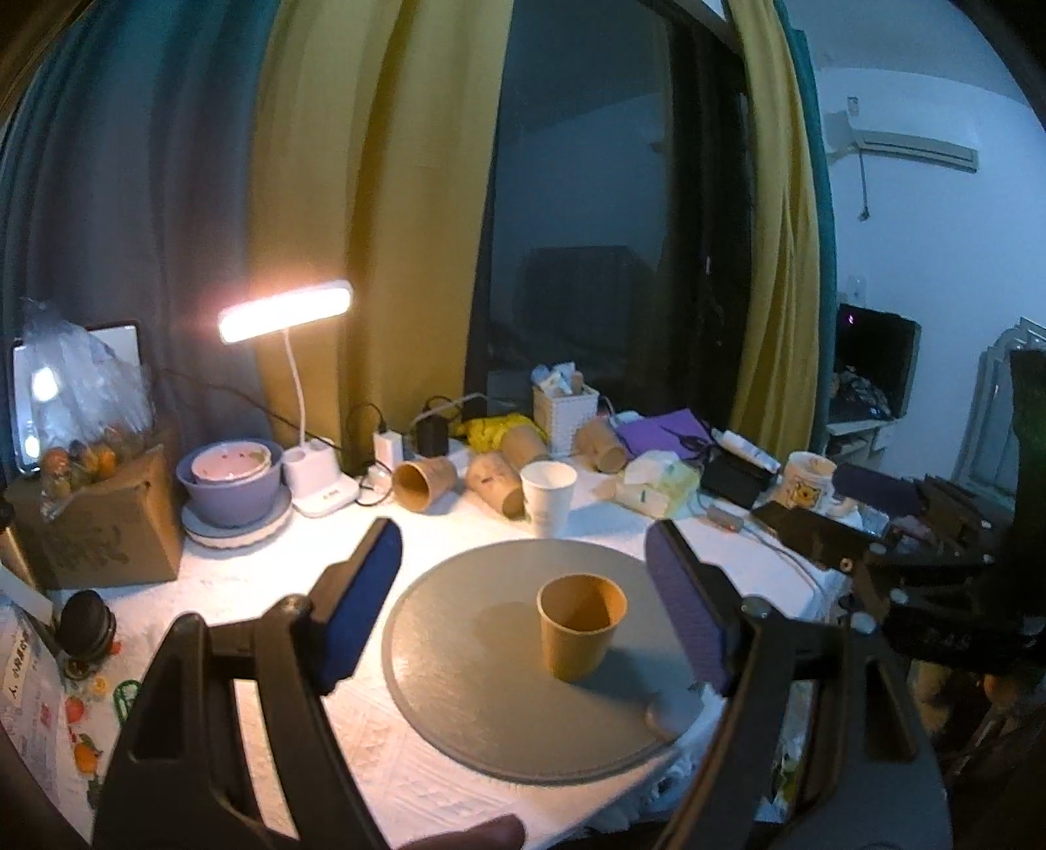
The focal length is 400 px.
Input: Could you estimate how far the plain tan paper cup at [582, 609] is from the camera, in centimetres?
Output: approx. 31.7 cm
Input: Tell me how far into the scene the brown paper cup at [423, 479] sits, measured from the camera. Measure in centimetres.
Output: approx. 57.7 cm
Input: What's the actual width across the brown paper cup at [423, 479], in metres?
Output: approx. 0.097 m
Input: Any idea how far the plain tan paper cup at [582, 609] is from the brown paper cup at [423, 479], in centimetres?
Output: approx. 33.5 cm
